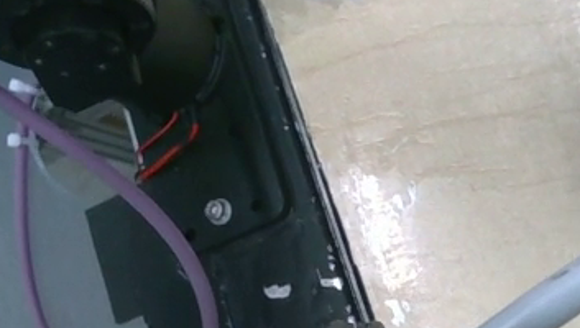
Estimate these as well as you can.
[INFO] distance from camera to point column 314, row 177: 36.1cm.
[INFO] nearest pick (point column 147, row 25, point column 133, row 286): Point column 147, row 25.
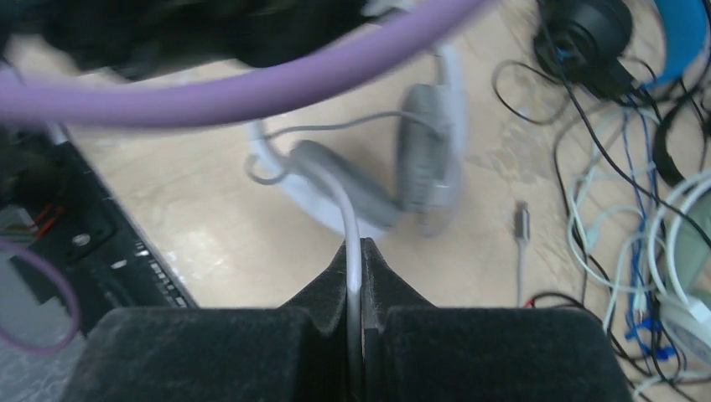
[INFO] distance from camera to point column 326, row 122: 45.5cm.
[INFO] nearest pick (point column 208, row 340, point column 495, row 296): Point column 208, row 340.
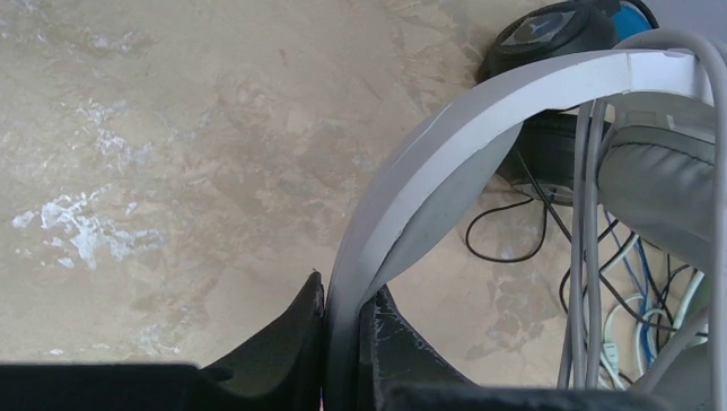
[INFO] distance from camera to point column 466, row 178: 12.0cm.
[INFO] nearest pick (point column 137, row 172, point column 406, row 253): Point column 406, row 253.
